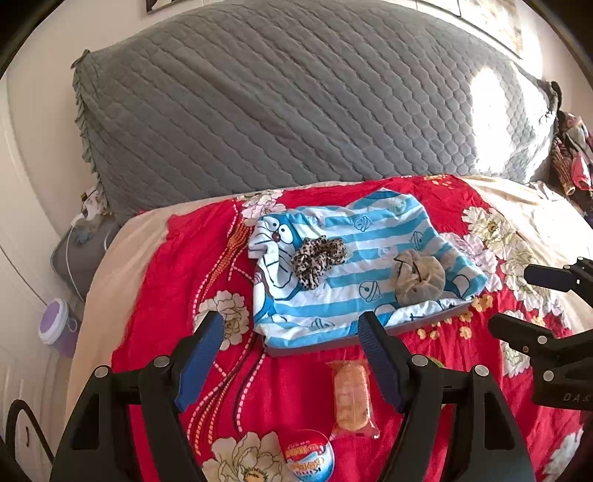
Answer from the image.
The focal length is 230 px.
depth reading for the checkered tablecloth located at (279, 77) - No checkered tablecloth in this image
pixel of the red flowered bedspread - (178, 259)
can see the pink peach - N
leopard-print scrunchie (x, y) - (317, 259)
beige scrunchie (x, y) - (419, 276)
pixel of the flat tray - (334, 343)
